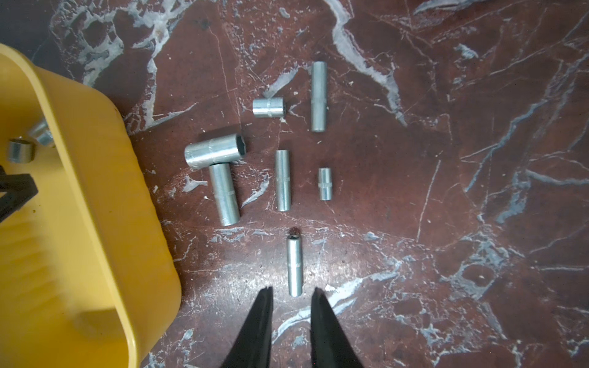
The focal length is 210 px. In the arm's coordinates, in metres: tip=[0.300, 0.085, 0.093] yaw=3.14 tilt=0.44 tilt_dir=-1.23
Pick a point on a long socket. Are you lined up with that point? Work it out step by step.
Long socket: at (283, 164)
Where the gripper would land: (306, 238)
Gap right in the picture ≈ -0.018 m
Gap up in the picture ≈ 0.059 m
Picture right, in the arm's axes = (cos(yaw), sin(yaw)) = (cos(3.14), sin(3.14)) = (-1.000, 0.002)
Picture up, in the arm's axes = (-sin(yaw), cos(yaw)) = (-0.002, -1.000)
Move = gap right * picture right + gap up * picture up = -0.018 * (-1.000, 0.002) + 0.059 * (-0.002, -1.000) = (0.018, -0.059) m
Goal = tip + move = (0.300, 0.085) + (0.018, -0.059) = (0.318, 0.026) m
Length of the move = sqrt(0.018^2 + (-0.059)^2) = 0.062 m
Lined up (within 0.02 m)? 0.062 >= 0.02, so no
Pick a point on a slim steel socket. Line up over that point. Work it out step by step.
Slim steel socket: at (221, 182)
Where the gripper would land: (306, 238)
Gap right in the picture ≈ -0.069 m
Gap up in the picture ≈ 0.045 m
Picture right, in the arm's axes = (cos(yaw), sin(yaw)) = (cos(3.14), sin(3.14)) = (-1.000, 0.002)
Picture up, in the arm's axes = (-sin(yaw), cos(yaw)) = (-0.002, -1.000)
Move = gap right * picture right + gap up * picture up = -0.069 * (-1.000, 0.002) + 0.045 * (-0.002, -1.000) = (0.069, -0.045) m
Goal = tip + move = (0.300, 0.085) + (0.069, -0.045) = (0.369, 0.040) m
Length of the move = sqrt(0.069^2 + (-0.045)^2) = 0.082 m
Lined up before moving (within 0.02 m)? 0.082 >= 0.02, so no
